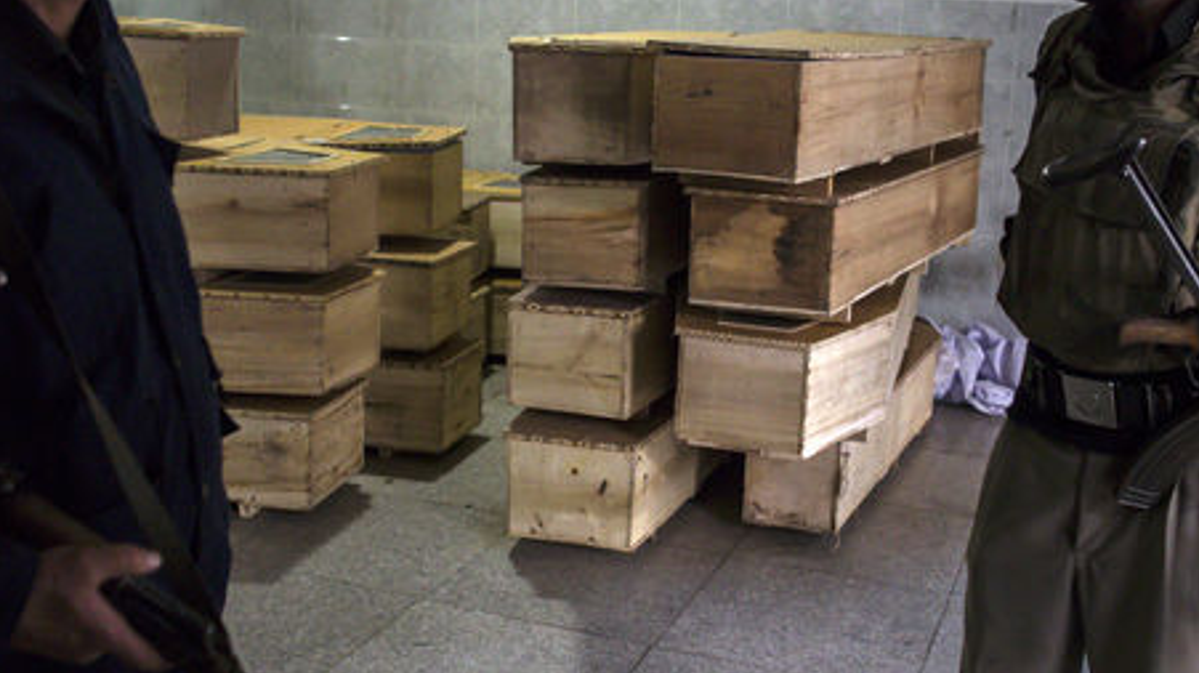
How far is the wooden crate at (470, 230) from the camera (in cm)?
556.2
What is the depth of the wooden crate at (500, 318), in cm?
582.0
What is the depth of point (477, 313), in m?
5.42
